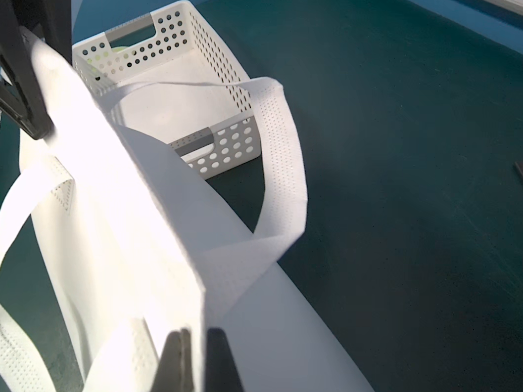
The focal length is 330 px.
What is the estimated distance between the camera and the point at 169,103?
493mm

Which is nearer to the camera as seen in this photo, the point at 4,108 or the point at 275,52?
the point at 4,108

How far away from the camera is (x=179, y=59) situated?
55.2 centimetres

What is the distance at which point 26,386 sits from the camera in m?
0.284

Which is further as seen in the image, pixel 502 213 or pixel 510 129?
pixel 510 129

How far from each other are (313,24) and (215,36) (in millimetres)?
205

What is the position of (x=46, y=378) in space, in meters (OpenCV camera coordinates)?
(-0.201, 0.162, 0.288)

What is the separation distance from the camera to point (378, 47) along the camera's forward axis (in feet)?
1.754

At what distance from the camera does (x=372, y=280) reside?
338 millimetres

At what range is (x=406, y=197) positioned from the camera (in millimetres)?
385

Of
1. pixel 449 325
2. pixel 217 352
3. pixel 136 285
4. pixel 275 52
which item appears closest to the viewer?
pixel 217 352

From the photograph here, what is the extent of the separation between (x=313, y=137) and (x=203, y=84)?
7.46 inches

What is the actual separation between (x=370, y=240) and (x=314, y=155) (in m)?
0.113

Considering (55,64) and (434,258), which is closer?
(55,64)

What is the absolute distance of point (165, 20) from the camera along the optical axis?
20.08 inches

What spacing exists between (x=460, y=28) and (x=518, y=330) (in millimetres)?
400

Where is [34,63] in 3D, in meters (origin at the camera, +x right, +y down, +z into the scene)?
(-0.123, -0.067, 0.154)

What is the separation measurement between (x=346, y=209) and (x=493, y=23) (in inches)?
13.05

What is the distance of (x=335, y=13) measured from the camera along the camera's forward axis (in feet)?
1.976

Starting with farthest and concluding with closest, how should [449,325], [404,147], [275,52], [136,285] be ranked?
1. [275,52]
2. [404,147]
3. [449,325]
4. [136,285]

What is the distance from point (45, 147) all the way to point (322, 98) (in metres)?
0.378

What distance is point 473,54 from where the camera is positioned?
1.657 ft

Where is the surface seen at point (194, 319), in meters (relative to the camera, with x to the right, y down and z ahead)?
(-0.019, 0.031, 0.092)
